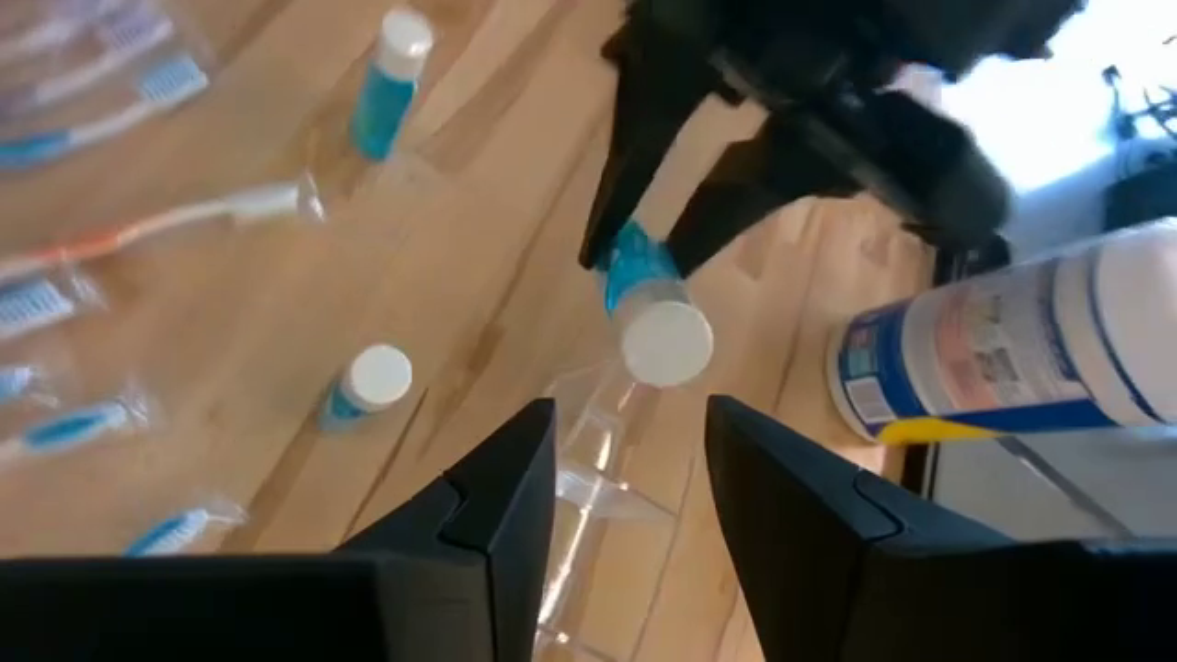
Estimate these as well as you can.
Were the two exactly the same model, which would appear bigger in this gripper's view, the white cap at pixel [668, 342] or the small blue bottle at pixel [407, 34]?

The white cap

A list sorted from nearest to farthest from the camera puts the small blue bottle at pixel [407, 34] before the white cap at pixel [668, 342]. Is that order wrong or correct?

Wrong

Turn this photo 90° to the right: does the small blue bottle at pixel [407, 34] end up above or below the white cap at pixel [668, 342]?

Above

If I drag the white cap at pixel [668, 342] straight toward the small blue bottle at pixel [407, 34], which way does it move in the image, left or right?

Left

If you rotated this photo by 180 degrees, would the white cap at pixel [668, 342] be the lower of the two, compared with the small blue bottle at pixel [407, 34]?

No

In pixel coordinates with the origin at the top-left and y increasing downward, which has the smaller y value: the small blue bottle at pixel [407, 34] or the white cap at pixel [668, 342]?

The small blue bottle

